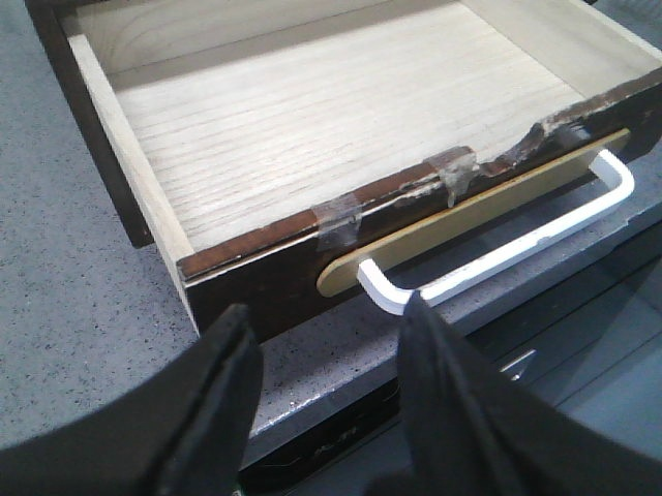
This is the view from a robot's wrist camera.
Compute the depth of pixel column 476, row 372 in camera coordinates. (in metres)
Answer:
Roughly 0.086 m.
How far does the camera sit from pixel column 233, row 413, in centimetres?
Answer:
9.5 cm.
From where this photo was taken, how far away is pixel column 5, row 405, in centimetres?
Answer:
I'd say 32.6 cm.
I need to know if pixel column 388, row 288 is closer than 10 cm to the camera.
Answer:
no
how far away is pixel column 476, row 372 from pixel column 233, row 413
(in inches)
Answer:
That's roughly 1.8 in.
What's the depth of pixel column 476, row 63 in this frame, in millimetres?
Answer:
Close to 385 mm.
